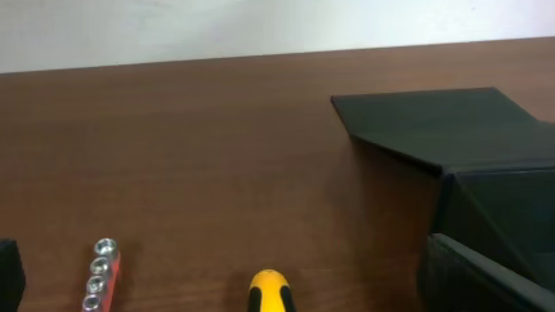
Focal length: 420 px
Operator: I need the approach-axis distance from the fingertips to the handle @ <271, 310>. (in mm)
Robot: 90
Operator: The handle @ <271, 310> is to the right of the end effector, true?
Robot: Yep.
